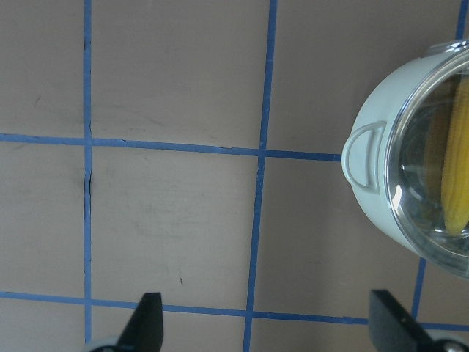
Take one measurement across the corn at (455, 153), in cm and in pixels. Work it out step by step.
Actual size ≈ 15.5 cm
Opposite edges: (455, 99), (455, 234)
Apparent size = 234 - 99 = 135 px
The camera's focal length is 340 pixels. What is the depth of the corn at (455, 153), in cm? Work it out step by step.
Distance from the camera = focal length · actual size / apparent size = 340 · 15.5 / 135 = 39.0 cm
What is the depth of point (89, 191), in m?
0.475
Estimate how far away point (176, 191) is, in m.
0.472
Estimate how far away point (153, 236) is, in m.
0.482
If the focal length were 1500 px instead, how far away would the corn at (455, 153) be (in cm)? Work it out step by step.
Distance from the camera = focal length · actual size / apparent size = 1500 · 15.5 / 135 = 172.2 cm
